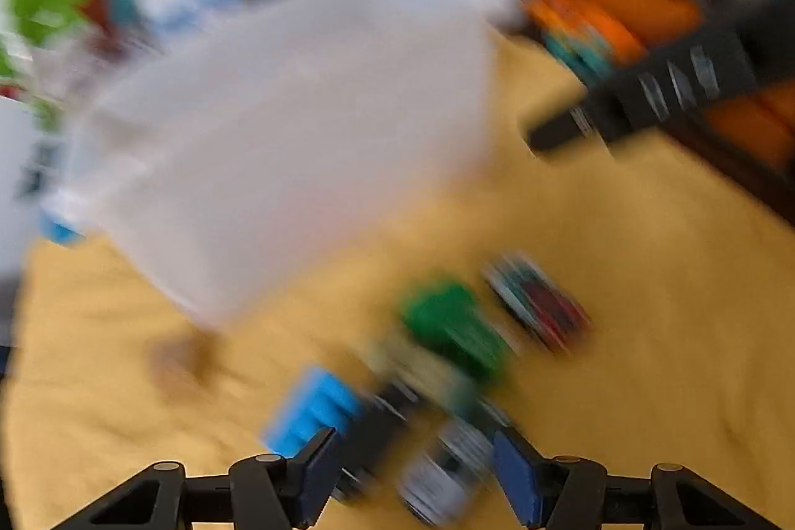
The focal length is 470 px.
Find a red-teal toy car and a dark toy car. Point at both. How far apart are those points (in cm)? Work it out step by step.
Red-teal toy car: pixel (539, 304), depth ≈ 23.2 cm
Dark toy car: pixel (374, 444), depth ≈ 20.9 cm
Offset in the image plane ≈ 10.6 cm
Depth offset = 23.2 - 20.9 = 2.3 cm
Total distance = sqrt(offset in the image plane^2 + depth offset^2) = sqrt(10.6^2 + 2.3^2) = 10.8 cm
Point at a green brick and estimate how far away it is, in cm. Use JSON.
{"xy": [455, 326], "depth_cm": 22.6}
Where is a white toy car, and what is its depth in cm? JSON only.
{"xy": [442, 476], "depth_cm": 19.7}
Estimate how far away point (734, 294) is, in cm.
22.3
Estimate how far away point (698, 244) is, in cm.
24.4
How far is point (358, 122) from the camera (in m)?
0.22
